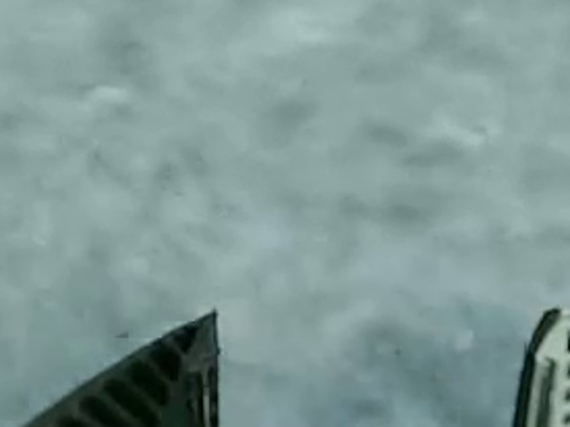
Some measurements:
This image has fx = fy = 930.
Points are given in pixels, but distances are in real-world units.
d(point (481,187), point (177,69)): 5.2 centimeters
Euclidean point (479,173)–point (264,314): 3.8 centimeters
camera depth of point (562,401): 10.4 centimeters
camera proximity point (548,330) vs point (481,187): point (548,330)
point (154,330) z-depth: 14.6 centimeters
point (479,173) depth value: 13.5 centimeters
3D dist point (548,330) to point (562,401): 1.2 centimeters
